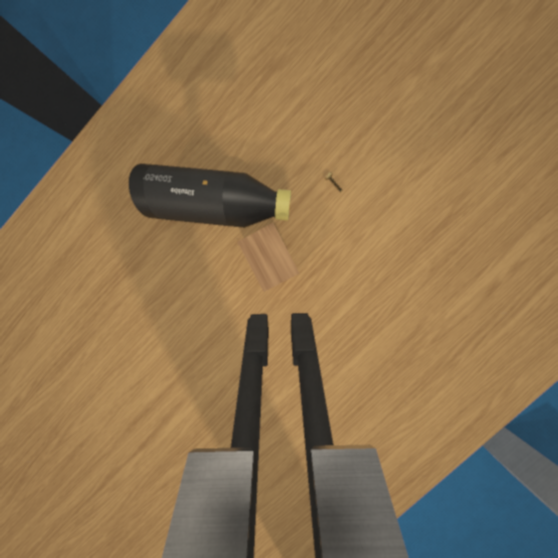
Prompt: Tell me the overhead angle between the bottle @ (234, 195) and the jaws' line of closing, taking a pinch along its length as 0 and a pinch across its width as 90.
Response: Roughly 8 deg

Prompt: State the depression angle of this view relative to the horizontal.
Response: Roughly 86 deg

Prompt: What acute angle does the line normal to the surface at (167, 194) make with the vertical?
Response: Roughly 19 deg

